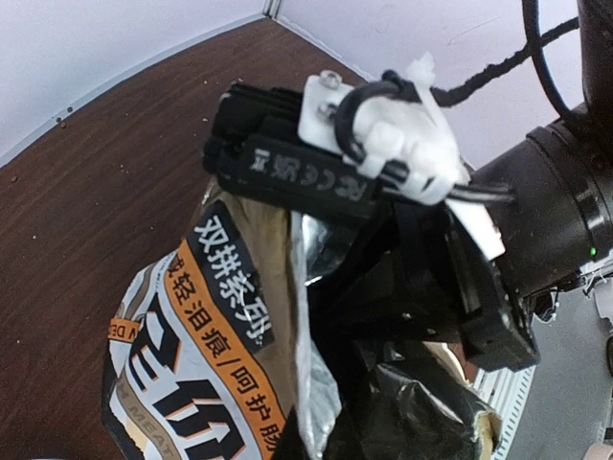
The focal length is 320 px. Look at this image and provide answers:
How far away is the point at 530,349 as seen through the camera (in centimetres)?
9.9

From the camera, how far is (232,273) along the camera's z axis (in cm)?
13.1

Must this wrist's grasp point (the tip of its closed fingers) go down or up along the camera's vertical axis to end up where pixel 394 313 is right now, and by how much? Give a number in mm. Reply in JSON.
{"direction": "up", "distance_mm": 24}

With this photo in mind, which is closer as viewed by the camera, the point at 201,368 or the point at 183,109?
the point at 201,368

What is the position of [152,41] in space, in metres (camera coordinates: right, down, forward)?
(-0.278, -0.340, 0.437)

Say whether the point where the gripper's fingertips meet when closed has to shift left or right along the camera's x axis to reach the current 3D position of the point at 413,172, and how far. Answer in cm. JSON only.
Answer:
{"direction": "right", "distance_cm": 2.1}

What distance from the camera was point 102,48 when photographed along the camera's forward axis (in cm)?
35.7

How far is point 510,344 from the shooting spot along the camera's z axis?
90mm

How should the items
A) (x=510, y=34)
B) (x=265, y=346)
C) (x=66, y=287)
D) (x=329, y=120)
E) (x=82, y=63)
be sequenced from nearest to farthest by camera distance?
(x=329, y=120) → (x=265, y=346) → (x=66, y=287) → (x=82, y=63) → (x=510, y=34)

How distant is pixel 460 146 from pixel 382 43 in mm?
276

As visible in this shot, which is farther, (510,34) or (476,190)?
(510,34)

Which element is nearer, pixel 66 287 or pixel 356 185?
pixel 356 185

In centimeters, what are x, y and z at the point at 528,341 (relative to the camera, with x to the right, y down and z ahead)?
(8.0, 3.8, 9.9)

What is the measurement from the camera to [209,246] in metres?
0.137

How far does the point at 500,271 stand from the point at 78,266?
38.0cm

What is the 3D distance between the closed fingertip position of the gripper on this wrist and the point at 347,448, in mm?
32

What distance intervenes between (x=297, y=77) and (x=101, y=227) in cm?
41.2

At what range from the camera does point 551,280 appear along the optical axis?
96 mm

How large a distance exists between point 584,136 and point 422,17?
571 mm

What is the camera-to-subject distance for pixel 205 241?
138 millimetres

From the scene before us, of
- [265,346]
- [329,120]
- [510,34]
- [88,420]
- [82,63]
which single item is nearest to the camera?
[329,120]

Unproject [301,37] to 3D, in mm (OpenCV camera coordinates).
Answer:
(-28, -427, 595)

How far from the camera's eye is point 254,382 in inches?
4.81

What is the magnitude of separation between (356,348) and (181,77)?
0.492 metres

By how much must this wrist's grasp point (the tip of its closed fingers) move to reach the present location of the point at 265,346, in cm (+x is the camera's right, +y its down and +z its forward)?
(-2.0, -1.2, 2.7)

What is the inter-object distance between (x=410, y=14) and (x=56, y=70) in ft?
2.003

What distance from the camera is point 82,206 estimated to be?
0.320 m
